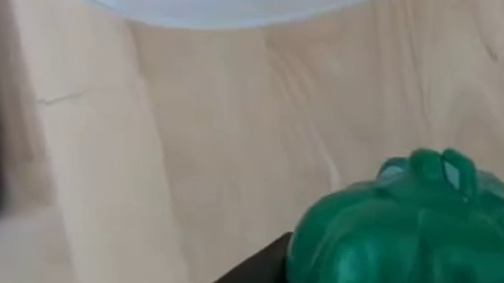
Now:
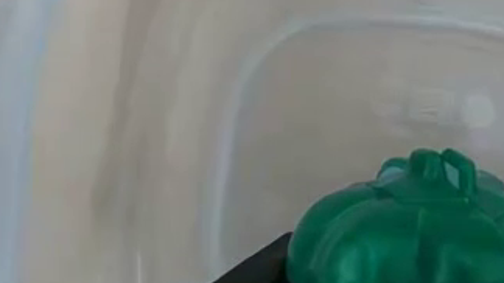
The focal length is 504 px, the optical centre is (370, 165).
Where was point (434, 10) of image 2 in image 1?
out of view
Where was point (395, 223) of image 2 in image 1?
on the gripper
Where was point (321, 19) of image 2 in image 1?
out of view
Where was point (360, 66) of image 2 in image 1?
out of view
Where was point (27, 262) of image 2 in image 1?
out of view
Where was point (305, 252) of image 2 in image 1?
on the gripper
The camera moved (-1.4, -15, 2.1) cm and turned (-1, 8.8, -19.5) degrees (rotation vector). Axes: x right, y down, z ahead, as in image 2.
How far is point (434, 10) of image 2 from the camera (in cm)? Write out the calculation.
Same point in image 1: out of view, so can't triangulate
Estimated depth ~ 12.6 cm
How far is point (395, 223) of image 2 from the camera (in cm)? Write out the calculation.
Same point in image 1: it moves with the camera, so can't triangulate
Estimated depth ~ 7.6 cm
